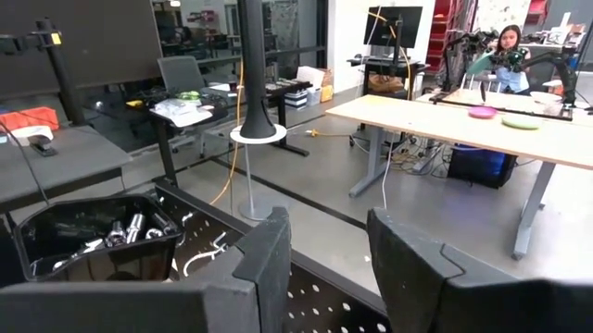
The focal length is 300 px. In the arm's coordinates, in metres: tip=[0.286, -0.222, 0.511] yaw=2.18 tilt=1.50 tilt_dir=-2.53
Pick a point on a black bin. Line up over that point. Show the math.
Black bin: at (88, 242)
Going straight down, the gripper lands: below the picture
Gap right in the picture ≈ -0.224 m
Gap up in the picture ≈ 0.146 m
Picture right, in the arm's axes = (cos(yaw), sin(yaw)) = (cos(2.18), sin(2.18)) = (-0.572, 0.820)
Picture up, in the arm's axes = (-sin(yaw), cos(yaw)) = (-0.820, -0.572)
Move = gap right × picture right + gap up × picture up = -0.224 × (-0.572, 0.820) + 0.146 × (-0.820, -0.572) = (0.008, -0.267) m
Target = tip + move = (0.286, -0.222) + (0.008, -0.267) = (0.294, -0.489) m
Distance to move = √(0.008² + (-0.267)²) = 0.267 m
Lined up before the move (within 0.02 m)? 0.267 ≥ 0.02, so no
